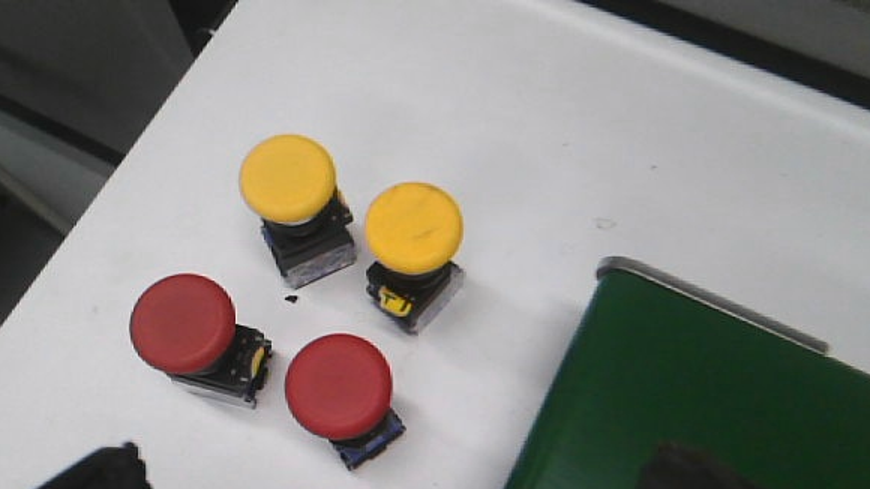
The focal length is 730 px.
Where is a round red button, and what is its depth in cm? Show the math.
Pixel: (182, 318)
Edge pixels: (131, 324), (234, 324)
Apparent span = 234 - 131 = 103 px
Actual span ≈ 3.8 cm
Depth = focal length × actual span / apparent span = 730 × 3.8 / 103 = 26.9 cm
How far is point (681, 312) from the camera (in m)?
0.267
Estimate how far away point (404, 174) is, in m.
0.368
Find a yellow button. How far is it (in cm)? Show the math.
Pixel: (413, 221)
Edge pixels: (365, 228), (462, 228)
Apparent span = 462 - 365 = 97 px
Actual span ≈ 3.7 cm
Depth = focal length × actual span / apparent span = 730 × 3.7 / 97 = 27.8 cm
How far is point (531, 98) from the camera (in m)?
0.380
